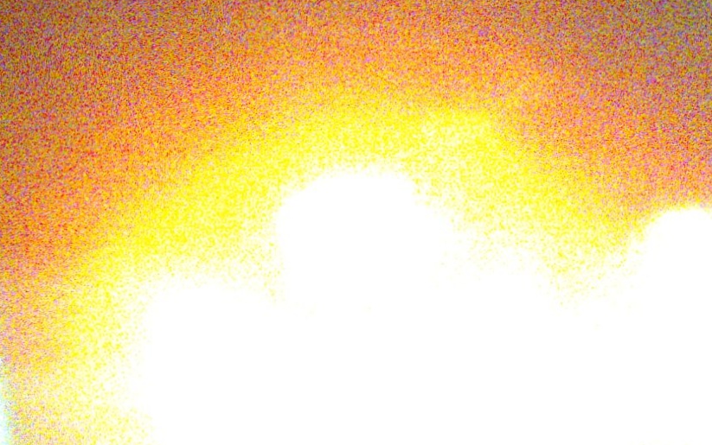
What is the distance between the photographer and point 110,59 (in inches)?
2925

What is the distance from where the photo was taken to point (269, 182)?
1183cm

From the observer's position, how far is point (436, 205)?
1208 cm

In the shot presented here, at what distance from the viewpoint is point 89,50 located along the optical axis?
246 ft

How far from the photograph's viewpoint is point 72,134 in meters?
75.4

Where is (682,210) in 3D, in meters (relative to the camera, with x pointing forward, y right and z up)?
(27.66, 3.05, 0.12)

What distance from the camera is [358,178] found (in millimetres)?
11937

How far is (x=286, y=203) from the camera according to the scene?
38.6 ft

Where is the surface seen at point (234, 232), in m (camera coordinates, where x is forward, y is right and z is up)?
(12.06, -0.49, -0.04)

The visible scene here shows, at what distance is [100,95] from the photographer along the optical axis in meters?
75.0

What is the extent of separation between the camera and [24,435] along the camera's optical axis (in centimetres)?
1895

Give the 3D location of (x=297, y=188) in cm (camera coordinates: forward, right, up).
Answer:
(1178, -23, 13)
